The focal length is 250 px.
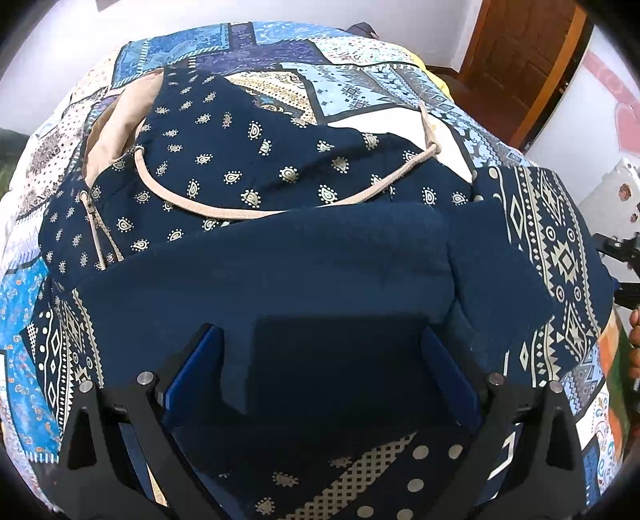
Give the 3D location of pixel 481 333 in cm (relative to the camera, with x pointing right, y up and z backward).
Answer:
(8.1, -3.8, -10.0)

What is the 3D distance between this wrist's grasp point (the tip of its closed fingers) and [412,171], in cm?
10.5

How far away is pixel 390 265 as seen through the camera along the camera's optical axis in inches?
4.28

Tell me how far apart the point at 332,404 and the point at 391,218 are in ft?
0.289

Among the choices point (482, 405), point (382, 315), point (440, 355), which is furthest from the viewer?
point (382, 315)

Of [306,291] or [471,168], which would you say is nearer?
[306,291]

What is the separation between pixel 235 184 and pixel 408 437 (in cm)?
16.1

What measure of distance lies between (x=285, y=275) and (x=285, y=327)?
23mm

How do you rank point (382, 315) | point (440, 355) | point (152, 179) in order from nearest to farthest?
point (440, 355) → point (382, 315) → point (152, 179)

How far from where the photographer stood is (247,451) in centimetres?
8.2

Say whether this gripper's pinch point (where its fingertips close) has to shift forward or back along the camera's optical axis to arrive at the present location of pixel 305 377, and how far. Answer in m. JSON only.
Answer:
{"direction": "back", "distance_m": 0.034}

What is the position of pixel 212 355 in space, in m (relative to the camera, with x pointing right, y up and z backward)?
(-0.047, -0.042, -0.093)

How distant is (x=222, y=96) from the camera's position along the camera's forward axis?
142 mm

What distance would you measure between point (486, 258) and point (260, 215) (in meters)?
0.124

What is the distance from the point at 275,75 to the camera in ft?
0.588

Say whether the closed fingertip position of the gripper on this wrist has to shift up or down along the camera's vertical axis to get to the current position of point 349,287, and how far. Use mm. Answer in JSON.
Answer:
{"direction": "up", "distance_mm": 22}

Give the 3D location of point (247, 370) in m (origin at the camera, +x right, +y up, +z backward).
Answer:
(-0.032, -0.050, -0.097)

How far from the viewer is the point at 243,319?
0.339 feet

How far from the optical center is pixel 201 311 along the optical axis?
0.103 metres

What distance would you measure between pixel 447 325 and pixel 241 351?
96mm

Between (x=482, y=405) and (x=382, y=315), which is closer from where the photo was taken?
(x=482, y=405)

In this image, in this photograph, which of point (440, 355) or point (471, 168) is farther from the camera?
point (471, 168)

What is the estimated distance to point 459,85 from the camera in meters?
1.329

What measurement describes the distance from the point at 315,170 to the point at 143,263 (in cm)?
10.7

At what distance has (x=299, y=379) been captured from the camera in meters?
0.096

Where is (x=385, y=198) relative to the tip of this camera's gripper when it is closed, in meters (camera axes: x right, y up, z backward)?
(0.038, 0.069, -0.007)

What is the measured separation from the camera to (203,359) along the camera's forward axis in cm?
8.6
